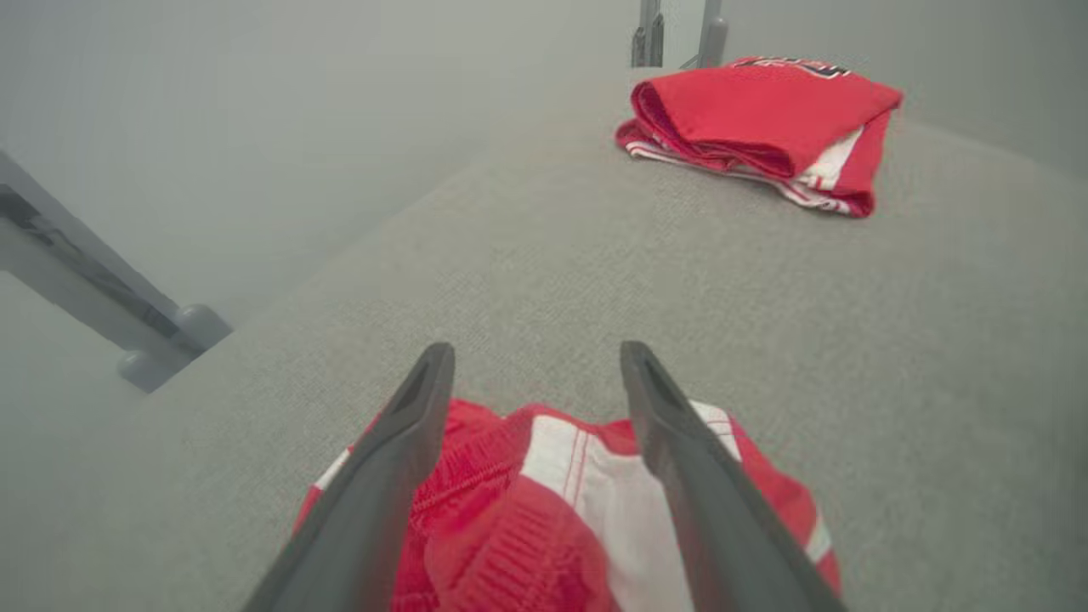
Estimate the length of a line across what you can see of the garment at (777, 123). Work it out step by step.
True size ≈ 18.3 cm
Opposite edges: (640, 83), (881, 154)
Size in the image = √((881 − 640)² + (154 − 83)²) = 251 px
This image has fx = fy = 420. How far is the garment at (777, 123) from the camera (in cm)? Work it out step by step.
Depth = focal length × true size / size in the image = 420 × 18.3 / 251 = 30.6 cm
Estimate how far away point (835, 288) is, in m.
0.238
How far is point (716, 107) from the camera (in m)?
0.323
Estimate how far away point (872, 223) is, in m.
0.268
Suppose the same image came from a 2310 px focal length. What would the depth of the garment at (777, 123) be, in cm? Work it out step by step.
Depth = focal length × true size / size in the image = 2310 × 18.3 / 251 = 168.4 cm
